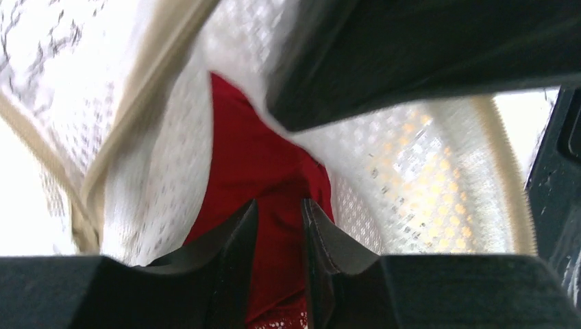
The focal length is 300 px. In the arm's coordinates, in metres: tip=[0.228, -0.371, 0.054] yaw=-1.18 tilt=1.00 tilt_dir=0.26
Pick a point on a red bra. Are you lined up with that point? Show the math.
Red bra: pixel (264, 157)
Going straight down, the gripper lands at: (270, 204)
Gap right in the picture ≈ -0.003 m
Gap up in the picture ≈ 0.028 m
Picture right, in the arm's axes = (cos(yaw), sin(yaw)) = (cos(-1.18), sin(-1.18)) = (0.381, -0.925)
Picture up, in the arm's axes = (-sin(yaw), cos(yaw)) = (0.925, 0.381)
Move = gap right × picture right + gap up × picture up = -0.003 × (0.381, -0.925) + 0.028 × (0.925, 0.381) = (0.025, 0.013) m
Goal = tip + move = (0.228, -0.371) + (0.025, 0.013) = (0.253, -0.358) m
Distance to move = √(0.025² + 0.013²) = 0.028 m
Lined up (within 0.02 m)? 0.028 ≥ 0.02, so no
